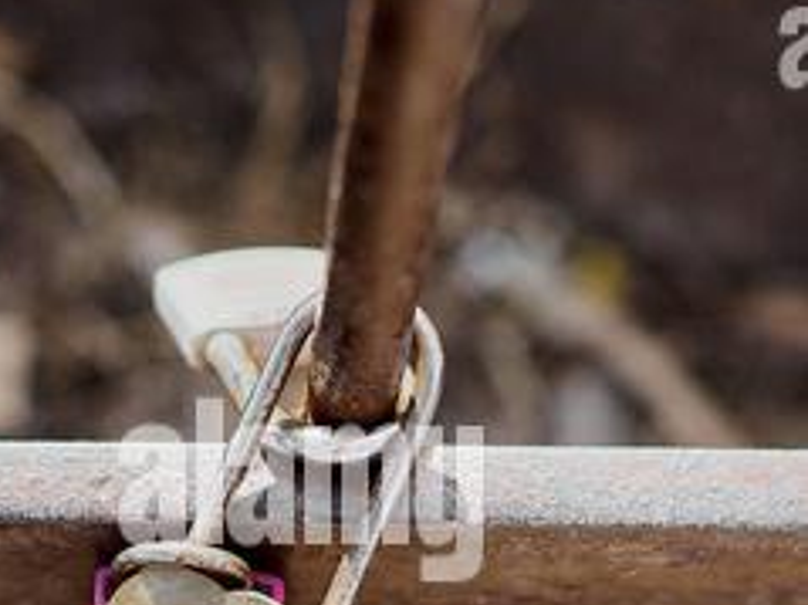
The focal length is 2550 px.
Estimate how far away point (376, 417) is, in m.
0.458
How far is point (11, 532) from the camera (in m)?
0.488
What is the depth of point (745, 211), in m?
0.887
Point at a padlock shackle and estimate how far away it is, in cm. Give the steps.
Location: (390, 457)
Endpoints: (218, 542), (420, 309)
Apparent size = sqrt((420 - 218)^2 + (542 - 309)^2) = 308 px
Actual size: about 5.6 cm
Distance = focal length * actual size / apparent size = 2550 * 5.6 / 308 = 46.4 cm
